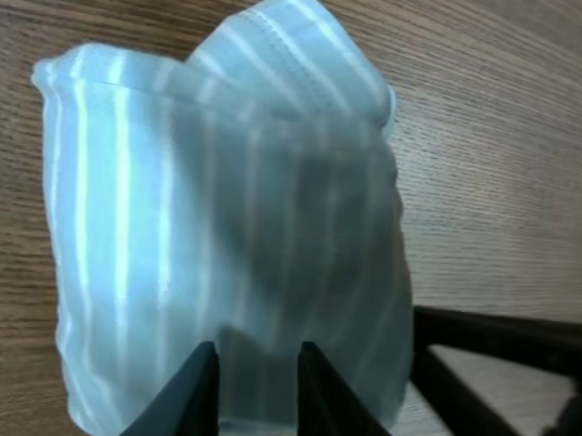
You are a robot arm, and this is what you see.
The clothes located at (x=225, y=203) — depth? I need it in centimeters. -> 9.5 cm.
Camera distance of the spot at pixel (x=408, y=410)? I need it in centimeters. -> 24.2 cm.
Find the distance between the spot at pixel (x=369, y=159) and the camera. I need it in centimeters. -> 10.6 cm.
What's nearer the camera in this picture, the spot at pixel (x=389, y=80) or the spot at pixel (x=279, y=384)? -> The spot at pixel (x=279, y=384).
